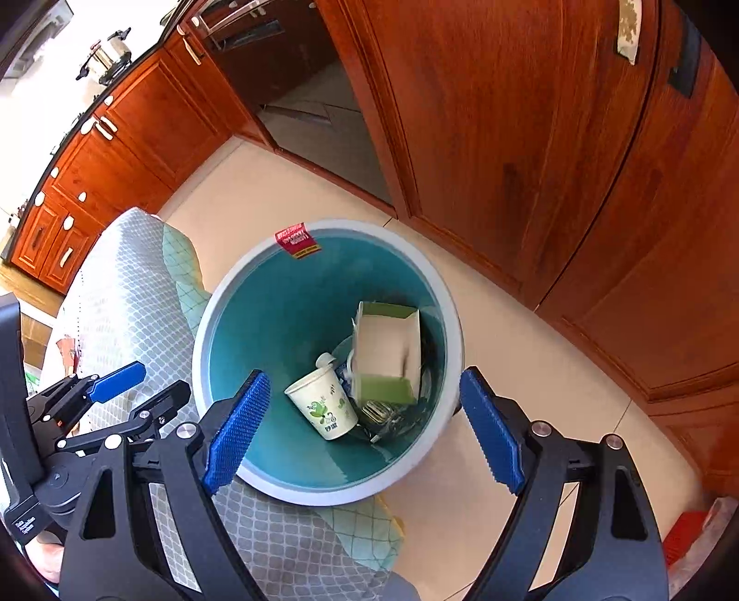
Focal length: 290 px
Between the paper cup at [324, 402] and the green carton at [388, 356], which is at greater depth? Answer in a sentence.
Comparing the paper cup at [324, 402] with the green carton at [388, 356], the object at greater depth is the paper cup.

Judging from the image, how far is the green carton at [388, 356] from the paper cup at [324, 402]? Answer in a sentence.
A string stretched from the green carton at [388, 356] to the paper cup at [324, 402] would measure 11.0 cm.

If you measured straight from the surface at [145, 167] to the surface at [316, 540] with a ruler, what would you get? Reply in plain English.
Straight-line distance, the surface at [145, 167] to the surface at [316, 540]: 149.9 cm.

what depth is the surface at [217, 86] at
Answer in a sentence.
Looking through the camera, the surface at [217, 86] is about 71.5 cm away.

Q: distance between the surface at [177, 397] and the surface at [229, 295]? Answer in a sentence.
A straight line from the surface at [177, 397] to the surface at [229, 295] would be 12.9 cm long.

